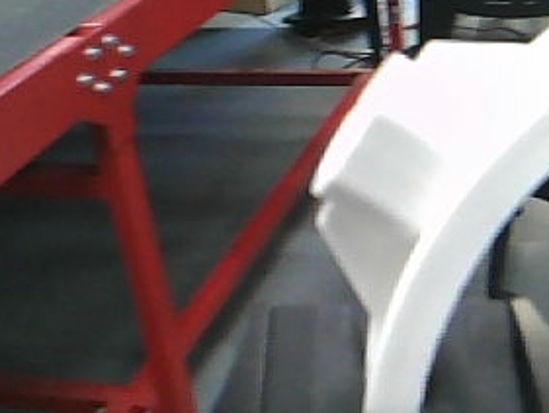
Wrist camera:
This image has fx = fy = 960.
I'm wondering how far point column 333, row 396 is from point column 395, row 65. Give it in centimetres. Digits only.
=> 3.5
Need depth of point column 338, row 169 from the camera. Give it in centimetres. Digits only.
=> 9.9
Is it point column 256, row 282 or point column 36, row 10 that's farther from the camera?
=> point column 256, row 282
Point column 258, row 378 is how far from point column 352, row 269? Give it in centimetres. Digits only.
=> 1.6
How far is point column 36, row 10 to point column 256, row 282? Give it in centimetres. Digits only.
=> 87.5
How far does point column 258, row 378 lie from the point of view of this shot? Give it in centimetres. Digits only.
=> 9.7
